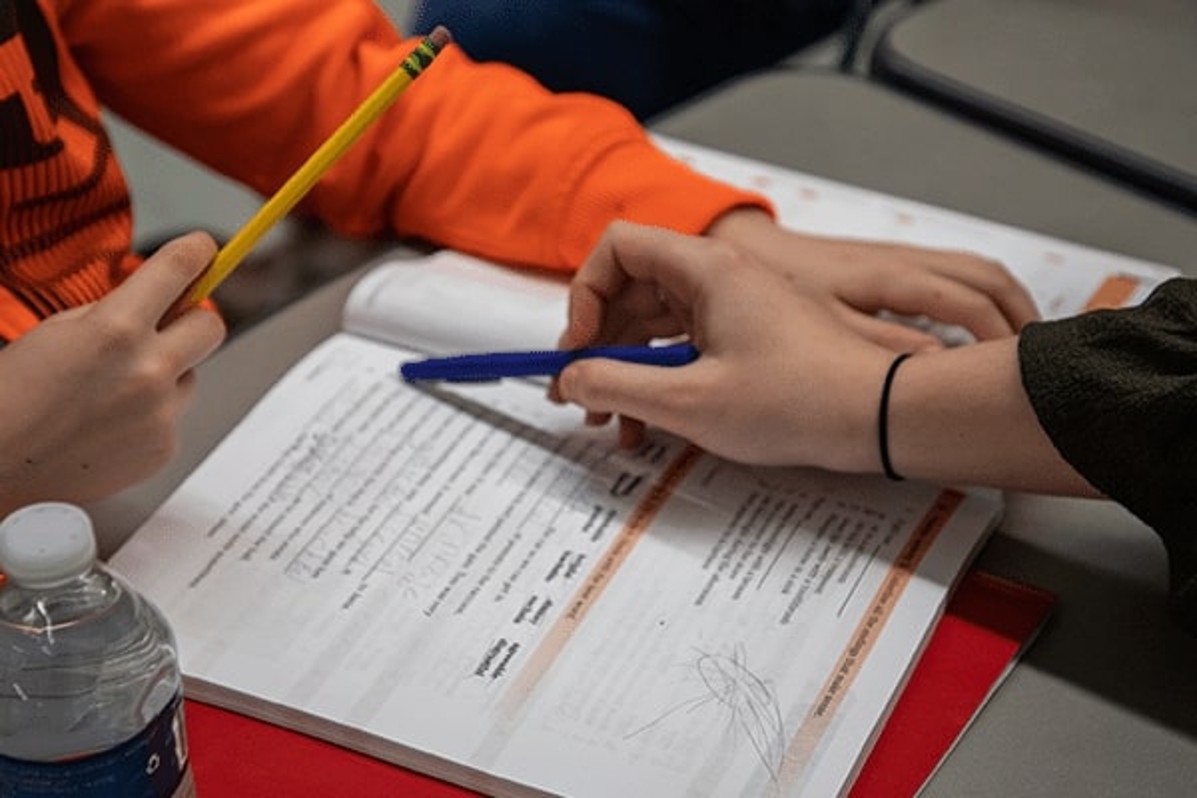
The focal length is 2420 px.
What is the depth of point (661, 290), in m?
1.05
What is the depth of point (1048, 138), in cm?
129.1
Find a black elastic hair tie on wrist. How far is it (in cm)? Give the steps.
Pixel: (886, 419)
Edges: (886, 477), (894, 358)
Size in pixels = √((894 - 886)² + (477 - 358)²) = 119 px
Real size ≈ 4.9 cm
Distance = focal length · real size / size in pixels = 2420 · 4.9 / 119 = 99.6 cm
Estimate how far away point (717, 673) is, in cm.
91.0
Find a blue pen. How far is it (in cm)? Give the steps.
Pixel: (535, 364)
Edges: (399, 372), (695, 352)
Size in pixels = √((695 - 399)² + (372 - 352)²) = 297 px
Real size ≈ 12.8 cm
Distance = focal length · real size / size in pixels = 2420 · 12.8 / 297 = 104.3 cm
